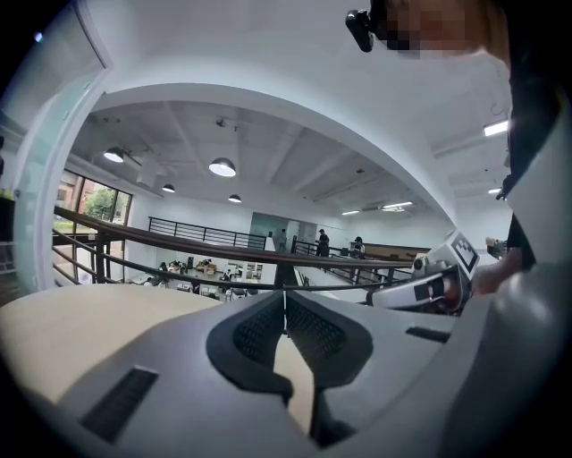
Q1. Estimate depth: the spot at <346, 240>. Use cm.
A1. About 778.9 centimeters from the camera.

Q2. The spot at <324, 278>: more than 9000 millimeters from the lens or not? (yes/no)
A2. no

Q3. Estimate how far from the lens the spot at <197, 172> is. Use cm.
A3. 538.9 centimeters or so.

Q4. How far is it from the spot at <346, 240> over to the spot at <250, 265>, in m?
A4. It's about 5.796 meters.

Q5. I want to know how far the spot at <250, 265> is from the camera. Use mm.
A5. Estimated at 7096 millimeters.

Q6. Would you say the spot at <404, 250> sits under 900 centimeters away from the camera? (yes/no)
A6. yes

